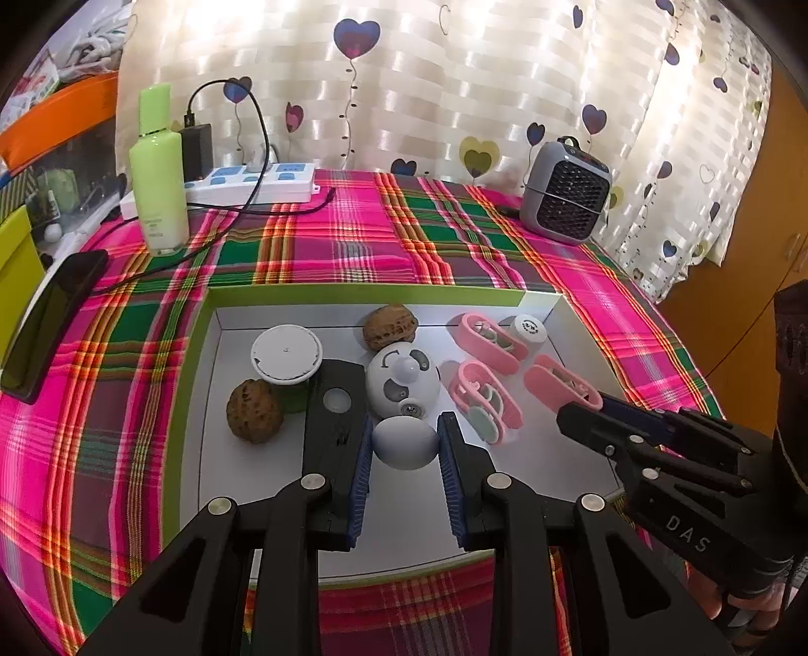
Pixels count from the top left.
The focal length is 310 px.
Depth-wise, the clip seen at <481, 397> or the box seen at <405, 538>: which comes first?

The box.

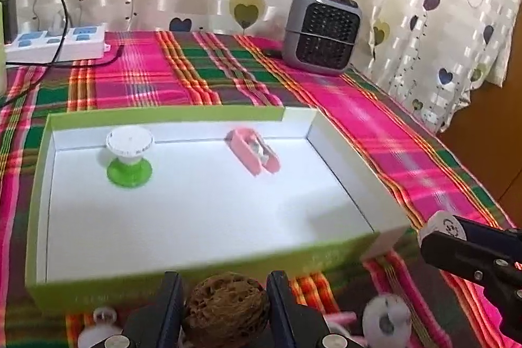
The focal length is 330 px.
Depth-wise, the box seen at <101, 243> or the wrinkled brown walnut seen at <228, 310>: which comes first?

The wrinkled brown walnut.

